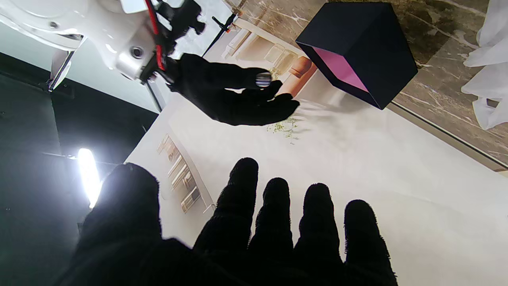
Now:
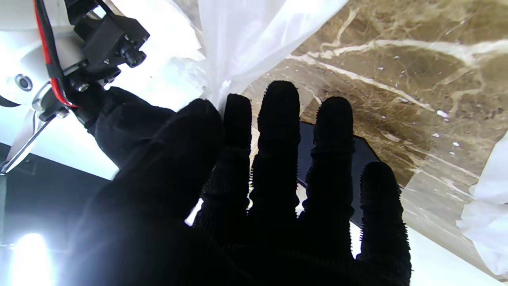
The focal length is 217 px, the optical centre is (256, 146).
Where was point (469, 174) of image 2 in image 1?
[477, 15]
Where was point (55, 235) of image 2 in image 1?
[101, 151]
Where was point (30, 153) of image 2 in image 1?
[67, 78]
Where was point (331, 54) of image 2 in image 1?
out of view
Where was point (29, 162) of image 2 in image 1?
[67, 87]
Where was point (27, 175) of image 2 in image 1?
[68, 98]
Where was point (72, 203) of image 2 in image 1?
[110, 125]
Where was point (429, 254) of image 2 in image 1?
[436, 150]
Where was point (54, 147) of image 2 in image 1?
[86, 72]
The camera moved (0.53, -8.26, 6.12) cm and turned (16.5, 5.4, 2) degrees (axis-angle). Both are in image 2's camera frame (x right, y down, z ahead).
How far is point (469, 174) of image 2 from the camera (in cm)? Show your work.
Match in image 1: (477, 15)
Lens distortion: too large to triangulate
Estimated depth ≈ 16.4 cm
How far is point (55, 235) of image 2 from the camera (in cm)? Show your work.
Match in image 1: (101, 151)
Lens distortion: small
Without the rotation = (101, 151) rotated by (-16.5, -5.4, -2) degrees = (59, 226)
Disparity in y = 226 - 235 = -9 px, too small to triangulate
Estimated depth ≈ 220.0 cm
